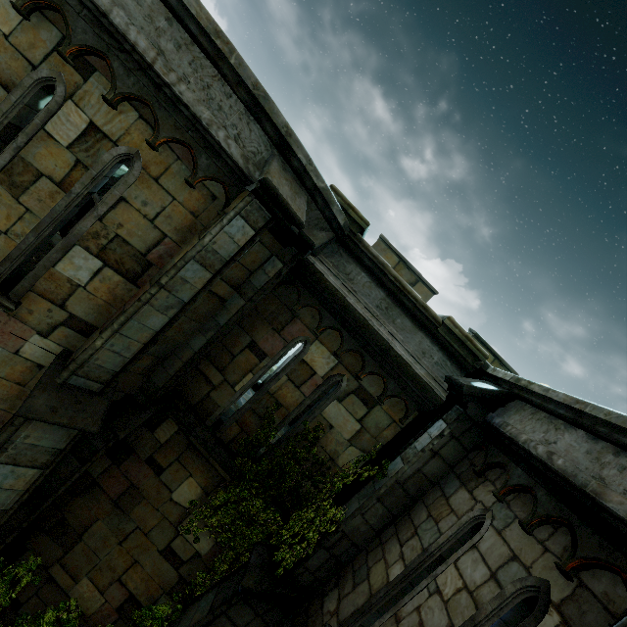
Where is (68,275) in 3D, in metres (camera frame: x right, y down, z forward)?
(-3.28, -0.50, 4.19)

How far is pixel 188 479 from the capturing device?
5.89m

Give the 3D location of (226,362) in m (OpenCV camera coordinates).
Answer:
(-1.64, 0.94, 5.93)

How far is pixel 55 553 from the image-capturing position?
5.80 metres

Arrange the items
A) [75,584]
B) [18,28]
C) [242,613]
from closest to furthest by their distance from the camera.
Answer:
1. [18,28]
2. [242,613]
3. [75,584]

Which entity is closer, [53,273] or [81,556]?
[53,273]

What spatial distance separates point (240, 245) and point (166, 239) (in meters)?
1.03

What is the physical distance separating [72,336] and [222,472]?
3.49 metres

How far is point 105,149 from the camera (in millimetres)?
3805

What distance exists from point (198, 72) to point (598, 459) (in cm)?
582

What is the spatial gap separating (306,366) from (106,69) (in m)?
4.95

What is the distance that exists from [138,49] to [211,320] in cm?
365

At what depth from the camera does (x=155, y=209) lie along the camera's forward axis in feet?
13.8

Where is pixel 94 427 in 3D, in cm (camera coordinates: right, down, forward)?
(-330, 172, 472)

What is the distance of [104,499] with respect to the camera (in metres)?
5.86

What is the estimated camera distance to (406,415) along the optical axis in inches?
224

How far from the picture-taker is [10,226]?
3824 mm

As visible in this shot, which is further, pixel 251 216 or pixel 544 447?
pixel 251 216

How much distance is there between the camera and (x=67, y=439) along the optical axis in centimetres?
471

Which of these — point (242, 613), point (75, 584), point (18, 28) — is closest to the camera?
point (18, 28)

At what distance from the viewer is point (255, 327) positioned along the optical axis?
5895 mm

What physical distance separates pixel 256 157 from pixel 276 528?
20.1ft

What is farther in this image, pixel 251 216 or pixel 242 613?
pixel 242 613
